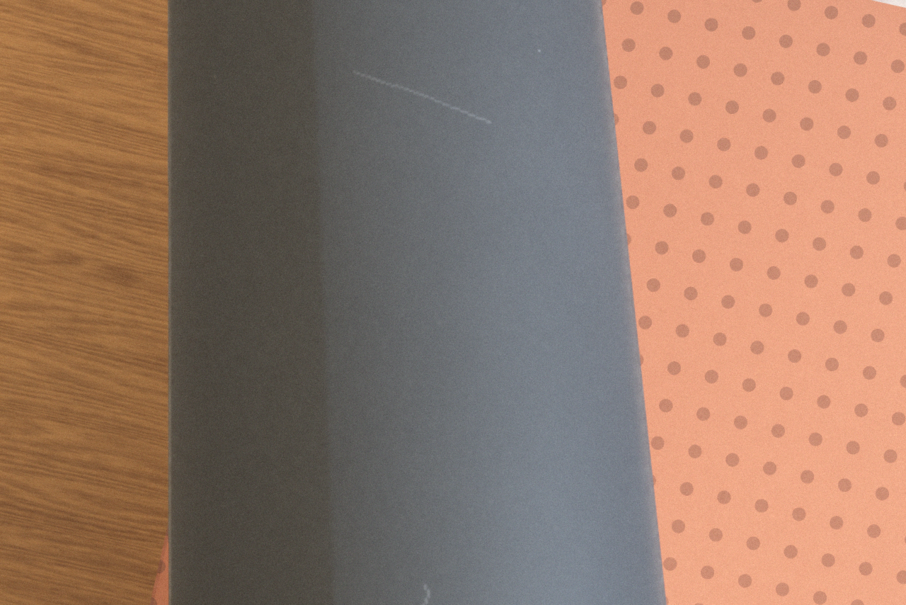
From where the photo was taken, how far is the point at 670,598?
0.953 meters

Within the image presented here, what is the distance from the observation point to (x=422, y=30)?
0.952ft

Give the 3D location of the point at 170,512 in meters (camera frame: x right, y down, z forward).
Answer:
(-0.043, 0.032, 0.290)

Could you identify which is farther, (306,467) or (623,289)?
(623,289)

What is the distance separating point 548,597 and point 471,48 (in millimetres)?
87

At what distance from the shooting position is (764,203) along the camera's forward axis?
957 millimetres

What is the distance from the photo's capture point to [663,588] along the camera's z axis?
0.291 m

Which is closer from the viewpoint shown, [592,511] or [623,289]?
[592,511]

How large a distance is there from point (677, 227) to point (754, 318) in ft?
0.199

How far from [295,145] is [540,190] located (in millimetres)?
38

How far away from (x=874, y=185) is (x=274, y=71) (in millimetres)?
707

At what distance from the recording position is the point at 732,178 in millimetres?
957

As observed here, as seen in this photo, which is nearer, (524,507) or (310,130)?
(524,507)

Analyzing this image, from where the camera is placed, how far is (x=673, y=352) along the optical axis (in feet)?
3.134

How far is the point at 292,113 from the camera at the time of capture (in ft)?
0.944

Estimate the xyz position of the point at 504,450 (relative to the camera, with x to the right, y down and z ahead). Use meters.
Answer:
(0.007, 0.021, 0.266)

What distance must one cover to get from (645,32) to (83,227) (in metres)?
0.774

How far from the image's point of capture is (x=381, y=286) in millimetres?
274

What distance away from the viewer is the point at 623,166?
957mm

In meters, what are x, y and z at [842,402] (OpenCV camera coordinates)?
(0.198, 0.050, 0.954)

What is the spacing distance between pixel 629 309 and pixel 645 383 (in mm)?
655
